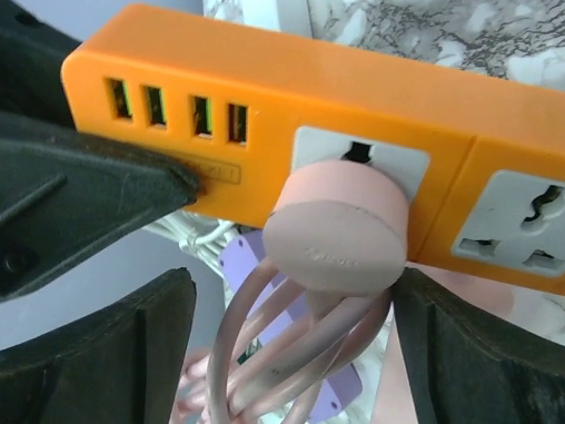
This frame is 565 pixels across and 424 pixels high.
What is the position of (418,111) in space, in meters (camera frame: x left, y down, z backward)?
(-0.032, -0.023, -0.101)

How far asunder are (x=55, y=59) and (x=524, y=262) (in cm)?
16.1

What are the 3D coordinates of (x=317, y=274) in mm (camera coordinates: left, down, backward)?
(-9, 16, -115)

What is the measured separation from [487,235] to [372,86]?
0.051m

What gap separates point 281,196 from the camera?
0.358ft

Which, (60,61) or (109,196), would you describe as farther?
(60,61)

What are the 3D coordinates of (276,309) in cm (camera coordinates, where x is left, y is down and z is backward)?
(0.2, 3.2, -14.3)

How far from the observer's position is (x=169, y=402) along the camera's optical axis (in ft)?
0.411

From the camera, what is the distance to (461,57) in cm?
23.4

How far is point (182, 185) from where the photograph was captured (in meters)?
0.121

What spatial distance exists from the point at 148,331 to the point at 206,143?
5.0cm

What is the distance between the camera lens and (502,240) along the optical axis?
0.378 ft

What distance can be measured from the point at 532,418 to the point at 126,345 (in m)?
0.080

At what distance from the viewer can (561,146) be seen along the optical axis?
9.6 centimetres

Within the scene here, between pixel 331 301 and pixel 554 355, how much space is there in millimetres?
61

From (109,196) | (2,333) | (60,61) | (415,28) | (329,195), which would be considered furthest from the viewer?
(2,333)

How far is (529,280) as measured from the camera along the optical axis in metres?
0.123

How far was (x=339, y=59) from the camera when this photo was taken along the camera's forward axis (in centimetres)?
11.3

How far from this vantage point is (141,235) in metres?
0.544

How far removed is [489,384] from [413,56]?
0.230 metres

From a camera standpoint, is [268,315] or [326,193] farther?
[268,315]

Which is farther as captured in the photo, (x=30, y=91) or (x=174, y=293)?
(x=30, y=91)

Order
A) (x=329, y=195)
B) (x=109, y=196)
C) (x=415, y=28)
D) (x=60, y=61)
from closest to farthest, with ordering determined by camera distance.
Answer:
1. (x=329, y=195)
2. (x=109, y=196)
3. (x=60, y=61)
4. (x=415, y=28)
